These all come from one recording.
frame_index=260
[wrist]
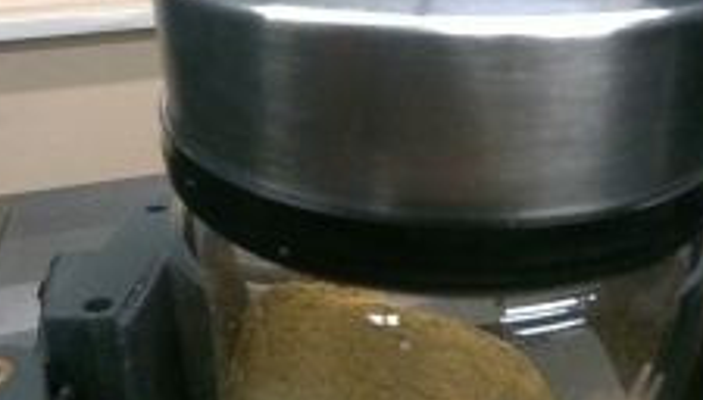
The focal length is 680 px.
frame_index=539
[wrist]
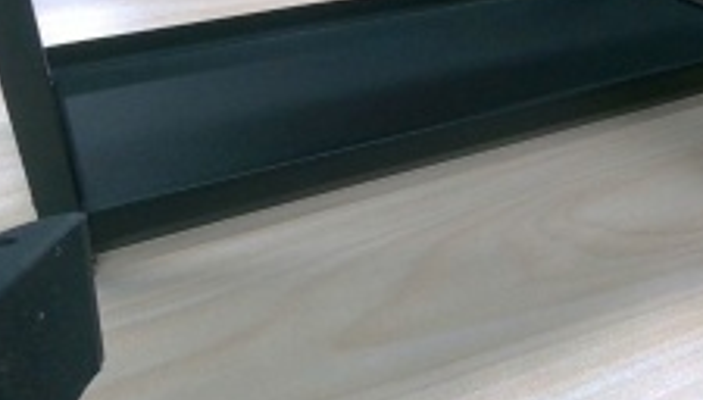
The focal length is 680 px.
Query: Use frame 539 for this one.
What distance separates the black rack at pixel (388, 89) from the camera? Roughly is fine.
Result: 8 in
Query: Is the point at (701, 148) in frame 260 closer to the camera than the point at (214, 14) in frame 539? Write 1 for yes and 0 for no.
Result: 1
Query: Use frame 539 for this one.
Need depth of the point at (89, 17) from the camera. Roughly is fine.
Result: 11 in
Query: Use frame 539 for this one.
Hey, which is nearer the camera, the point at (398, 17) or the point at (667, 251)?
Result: the point at (667, 251)
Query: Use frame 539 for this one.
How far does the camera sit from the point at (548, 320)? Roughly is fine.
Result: 6 in
